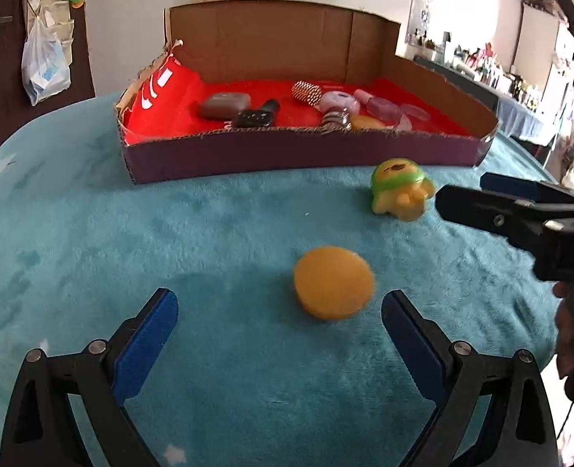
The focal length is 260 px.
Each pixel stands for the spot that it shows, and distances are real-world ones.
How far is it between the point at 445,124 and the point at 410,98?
82 mm

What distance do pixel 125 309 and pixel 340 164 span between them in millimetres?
180

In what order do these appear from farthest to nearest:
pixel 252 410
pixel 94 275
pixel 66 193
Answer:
pixel 66 193
pixel 94 275
pixel 252 410

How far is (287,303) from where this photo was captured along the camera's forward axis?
0.121 m

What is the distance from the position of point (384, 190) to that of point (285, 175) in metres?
0.073

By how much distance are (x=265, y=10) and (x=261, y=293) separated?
1.233 ft

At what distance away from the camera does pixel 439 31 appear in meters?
1.059

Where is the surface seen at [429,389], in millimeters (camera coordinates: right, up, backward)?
(46, -50, -63)

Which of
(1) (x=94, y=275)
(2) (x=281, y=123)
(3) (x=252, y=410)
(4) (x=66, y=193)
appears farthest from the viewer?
(2) (x=281, y=123)

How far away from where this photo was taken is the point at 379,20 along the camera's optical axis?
0.298 m

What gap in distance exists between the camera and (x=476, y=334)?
0.359ft

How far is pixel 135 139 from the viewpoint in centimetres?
14.1

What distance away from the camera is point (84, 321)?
97mm

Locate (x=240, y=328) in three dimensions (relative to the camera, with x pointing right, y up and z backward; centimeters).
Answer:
(-2.0, -4.2, -11.0)

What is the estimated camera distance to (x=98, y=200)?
0.155m

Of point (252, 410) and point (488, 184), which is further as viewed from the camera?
point (488, 184)

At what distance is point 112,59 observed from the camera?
0.837 metres

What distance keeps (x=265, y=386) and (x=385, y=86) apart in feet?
1.464

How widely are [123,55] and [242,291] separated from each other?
54.00 inches

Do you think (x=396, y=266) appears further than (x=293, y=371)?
Yes

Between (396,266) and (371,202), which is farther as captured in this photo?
(371,202)

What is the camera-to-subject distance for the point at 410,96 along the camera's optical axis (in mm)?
320

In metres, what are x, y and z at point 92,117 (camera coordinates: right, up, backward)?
(-0.278, 0.162, -0.268)
